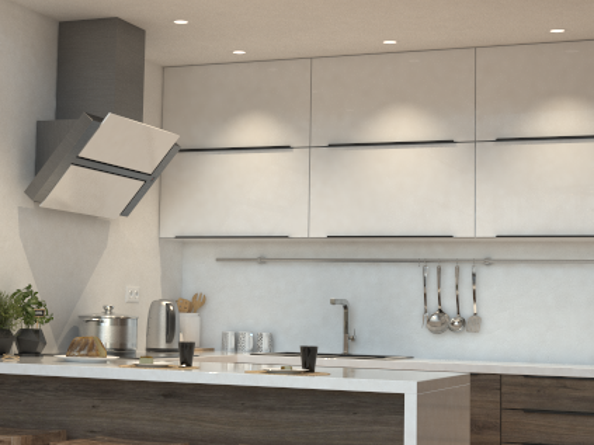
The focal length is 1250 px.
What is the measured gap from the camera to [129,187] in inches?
237

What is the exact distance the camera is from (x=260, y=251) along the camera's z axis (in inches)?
271

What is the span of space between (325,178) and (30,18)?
177cm

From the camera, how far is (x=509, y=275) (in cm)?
641

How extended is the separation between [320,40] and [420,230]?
107cm

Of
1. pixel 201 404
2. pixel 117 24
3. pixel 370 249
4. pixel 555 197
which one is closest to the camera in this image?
pixel 201 404

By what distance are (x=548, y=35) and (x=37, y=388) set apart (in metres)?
2.92

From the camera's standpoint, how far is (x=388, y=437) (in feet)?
14.2

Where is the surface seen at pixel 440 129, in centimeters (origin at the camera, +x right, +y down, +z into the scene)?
(71, -46, 626)

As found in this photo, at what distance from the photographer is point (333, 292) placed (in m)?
6.72

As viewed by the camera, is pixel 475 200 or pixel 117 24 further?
pixel 475 200

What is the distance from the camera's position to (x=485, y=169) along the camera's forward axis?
6173 mm

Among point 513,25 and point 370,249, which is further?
point 370,249

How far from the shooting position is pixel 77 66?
18.7 ft

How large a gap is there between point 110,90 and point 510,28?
1875 mm

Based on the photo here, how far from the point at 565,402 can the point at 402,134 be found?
155 centimetres

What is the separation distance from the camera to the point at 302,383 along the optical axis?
4.21m

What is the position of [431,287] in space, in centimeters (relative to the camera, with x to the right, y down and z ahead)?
(70, 33, 654)

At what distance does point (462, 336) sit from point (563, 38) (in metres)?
1.58

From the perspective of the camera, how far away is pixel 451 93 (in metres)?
6.26

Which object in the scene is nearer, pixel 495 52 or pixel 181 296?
pixel 495 52

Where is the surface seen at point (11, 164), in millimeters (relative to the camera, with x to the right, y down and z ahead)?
(-1251, -252, 5394)

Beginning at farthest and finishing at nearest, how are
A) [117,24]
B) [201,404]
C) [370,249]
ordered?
[370,249] → [117,24] → [201,404]
